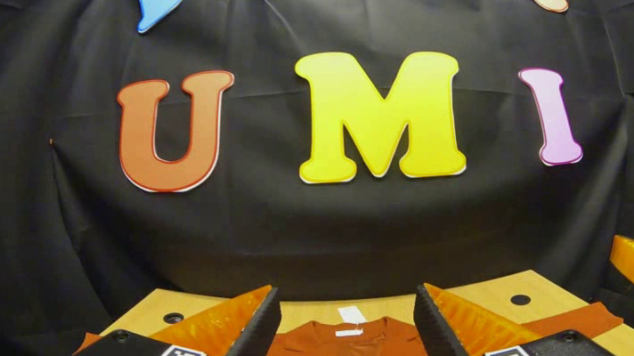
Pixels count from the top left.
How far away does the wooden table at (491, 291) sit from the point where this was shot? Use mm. 555 mm.
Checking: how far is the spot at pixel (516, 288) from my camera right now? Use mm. 537 mm.
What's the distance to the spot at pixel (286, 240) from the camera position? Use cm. 58.2 cm.
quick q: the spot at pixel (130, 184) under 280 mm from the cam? No.
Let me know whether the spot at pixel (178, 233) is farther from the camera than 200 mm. Yes.
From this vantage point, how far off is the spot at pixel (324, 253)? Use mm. 587 mm.
